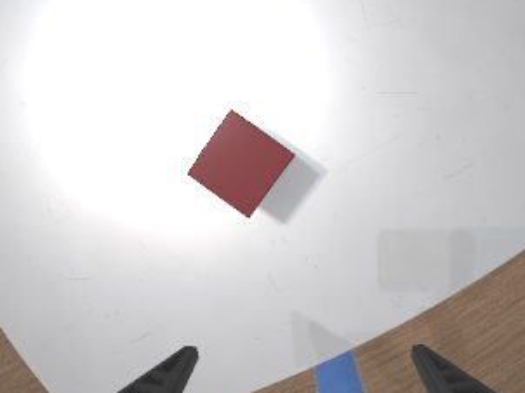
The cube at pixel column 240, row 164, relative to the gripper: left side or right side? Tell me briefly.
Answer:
Left, judging by the image.
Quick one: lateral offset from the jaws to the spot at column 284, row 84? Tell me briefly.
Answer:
Probably 14 millimeters left.
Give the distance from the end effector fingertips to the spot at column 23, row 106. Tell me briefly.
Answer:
About 308 millimeters from the spot at column 23, row 106.
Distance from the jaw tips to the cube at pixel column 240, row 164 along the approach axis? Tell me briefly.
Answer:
69 millimeters in the pointing direction.
